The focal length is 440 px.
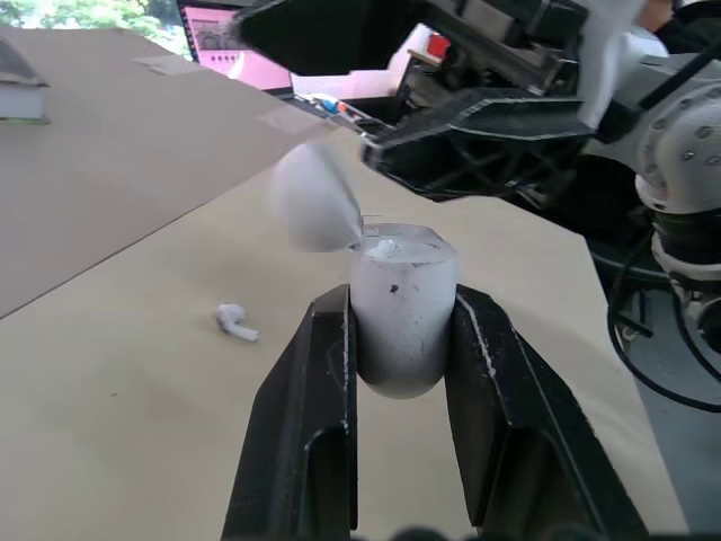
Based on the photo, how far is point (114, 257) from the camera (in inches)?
10.96

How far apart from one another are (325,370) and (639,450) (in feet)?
1.04

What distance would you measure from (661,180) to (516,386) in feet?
0.70

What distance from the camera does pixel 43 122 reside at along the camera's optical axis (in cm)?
37.7

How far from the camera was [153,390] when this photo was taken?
0.21 metres

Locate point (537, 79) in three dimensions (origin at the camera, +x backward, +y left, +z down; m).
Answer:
(-0.124, -0.050, -0.054)

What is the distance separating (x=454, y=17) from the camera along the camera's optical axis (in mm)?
134

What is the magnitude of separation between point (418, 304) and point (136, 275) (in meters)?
0.24

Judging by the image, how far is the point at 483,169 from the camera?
0.11m

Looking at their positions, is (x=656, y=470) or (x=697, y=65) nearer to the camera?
(x=697, y=65)

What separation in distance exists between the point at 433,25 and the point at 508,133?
2.41 inches

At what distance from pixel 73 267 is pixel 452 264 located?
0.26 meters

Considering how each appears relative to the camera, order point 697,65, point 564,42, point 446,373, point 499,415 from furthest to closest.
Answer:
1. point 697,65
2. point 564,42
3. point 446,373
4. point 499,415

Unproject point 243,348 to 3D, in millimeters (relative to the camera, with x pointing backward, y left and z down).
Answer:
(-250, 66, 45)

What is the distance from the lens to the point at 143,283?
268 millimetres

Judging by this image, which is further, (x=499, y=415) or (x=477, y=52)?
(x=477, y=52)

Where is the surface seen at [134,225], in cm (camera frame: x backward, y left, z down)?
(-31.1, 16.0, -3.1)

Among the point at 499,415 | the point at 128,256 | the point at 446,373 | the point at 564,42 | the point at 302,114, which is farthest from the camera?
the point at 302,114

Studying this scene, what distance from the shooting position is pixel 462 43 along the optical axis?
0.446ft

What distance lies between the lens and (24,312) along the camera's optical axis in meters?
0.22

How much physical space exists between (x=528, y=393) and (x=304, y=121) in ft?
2.00

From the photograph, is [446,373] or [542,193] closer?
[446,373]

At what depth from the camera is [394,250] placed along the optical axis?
0.08 meters
